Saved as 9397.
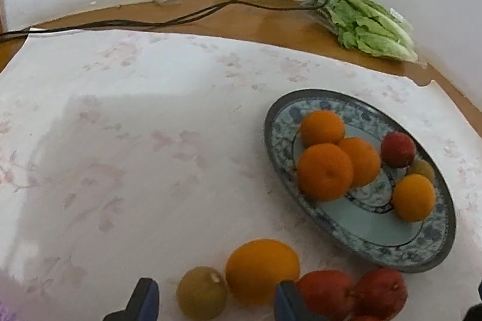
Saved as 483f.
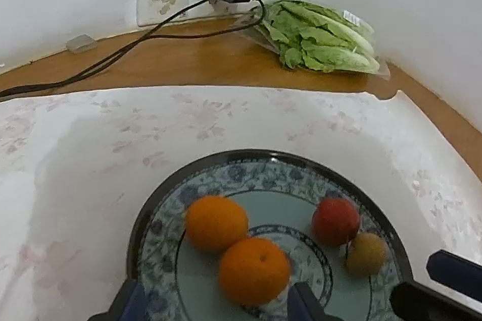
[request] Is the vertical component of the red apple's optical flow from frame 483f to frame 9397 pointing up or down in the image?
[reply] Up.
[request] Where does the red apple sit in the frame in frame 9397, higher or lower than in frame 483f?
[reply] Higher.
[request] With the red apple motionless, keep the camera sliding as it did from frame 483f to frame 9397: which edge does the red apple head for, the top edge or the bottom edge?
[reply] The top edge.
